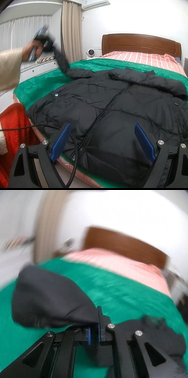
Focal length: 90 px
**need distance the pink striped sheet at pixel x=142, y=58 to the dark toothed zipper at pixel x=101, y=115**
About 1531 mm

**Now find how far the black quilted puffer jacket at pixel x=115, y=110 is from the green plush blanket at pixel x=43, y=81.**
About 597 mm

**Which is closer to the camera if you compare the pink striped sheet at pixel x=142, y=58 and the green plush blanket at pixel x=43, y=81?**
The green plush blanket

**How far away from the viewer does the black quilted puffer jacket at pixel x=115, y=110 sit?**
About 173 mm

**Which is more close to camera, the dark toothed zipper at pixel x=101, y=115 or the brown wooden headboard at pixel x=141, y=43?**
The dark toothed zipper

**Pixel x=61, y=86 and the brown wooden headboard at pixel x=141, y=43: distance?**
About 1856 mm

